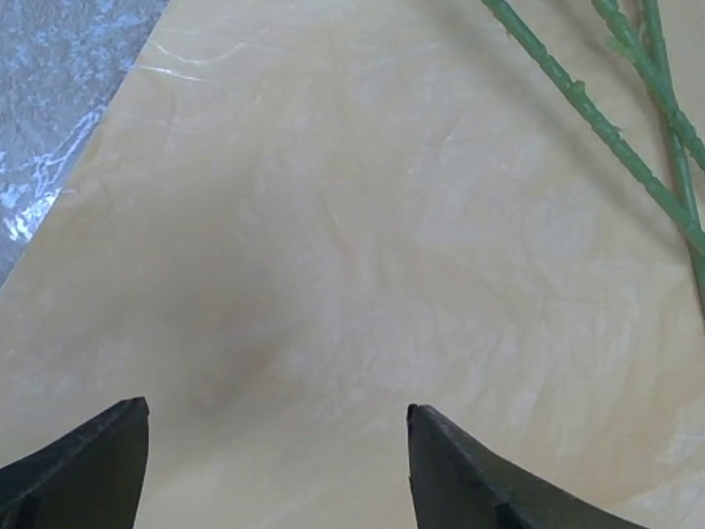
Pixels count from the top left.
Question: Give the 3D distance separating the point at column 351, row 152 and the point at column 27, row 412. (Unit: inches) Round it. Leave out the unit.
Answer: 6

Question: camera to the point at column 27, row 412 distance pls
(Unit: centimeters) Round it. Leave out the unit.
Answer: 21

